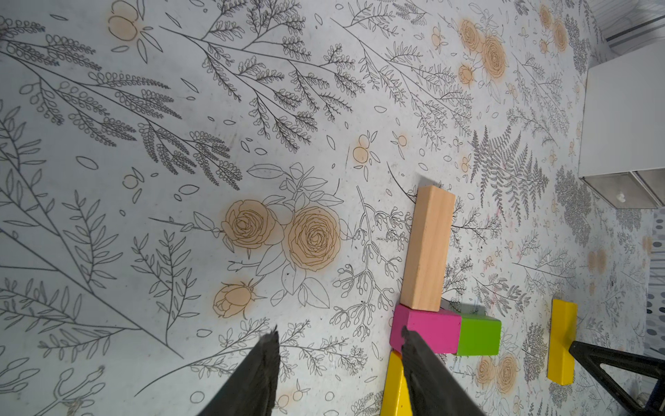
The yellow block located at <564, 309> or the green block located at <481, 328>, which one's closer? The green block
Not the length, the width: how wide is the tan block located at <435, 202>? 3 cm
